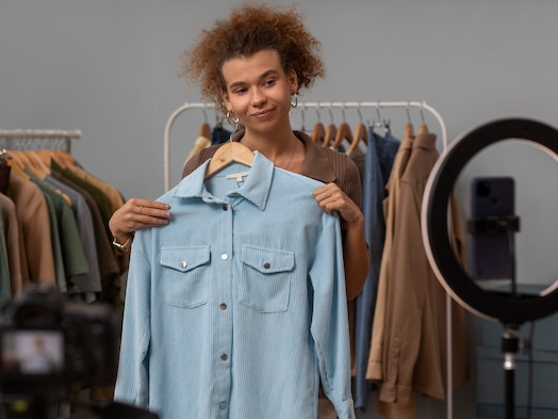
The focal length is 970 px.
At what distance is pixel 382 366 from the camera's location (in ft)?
12.0

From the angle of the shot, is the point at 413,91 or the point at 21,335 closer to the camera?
the point at 21,335

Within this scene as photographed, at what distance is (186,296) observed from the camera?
201 cm

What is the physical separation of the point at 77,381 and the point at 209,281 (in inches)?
38.9

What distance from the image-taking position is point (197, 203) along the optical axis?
6.68ft

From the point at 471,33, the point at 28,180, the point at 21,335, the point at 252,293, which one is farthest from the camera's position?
the point at 471,33

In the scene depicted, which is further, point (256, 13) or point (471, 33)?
point (471, 33)

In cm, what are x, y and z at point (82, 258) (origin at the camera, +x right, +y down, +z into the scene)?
(-72, 18, 355)

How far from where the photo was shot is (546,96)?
164 inches

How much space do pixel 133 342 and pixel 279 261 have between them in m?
0.36

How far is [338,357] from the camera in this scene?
2.03m

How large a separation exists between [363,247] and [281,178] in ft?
0.77

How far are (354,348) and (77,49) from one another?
2057 mm

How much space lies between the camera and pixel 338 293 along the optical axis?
2048mm

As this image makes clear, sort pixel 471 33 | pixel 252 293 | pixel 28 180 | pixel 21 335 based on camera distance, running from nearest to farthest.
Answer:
1. pixel 21 335
2. pixel 252 293
3. pixel 28 180
4. pixel 471 33

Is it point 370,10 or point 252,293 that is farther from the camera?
point 370,10

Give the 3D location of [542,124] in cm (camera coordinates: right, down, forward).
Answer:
(38, -12, 140)

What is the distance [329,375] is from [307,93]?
2.51 meters

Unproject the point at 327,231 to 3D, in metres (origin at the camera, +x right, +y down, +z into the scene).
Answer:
(0.10, 0.05, 2.04)

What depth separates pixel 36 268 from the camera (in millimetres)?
3484

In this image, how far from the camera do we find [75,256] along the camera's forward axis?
11.6 feet

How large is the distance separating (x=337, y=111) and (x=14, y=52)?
61.9 inches

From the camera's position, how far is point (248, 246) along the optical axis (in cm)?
199
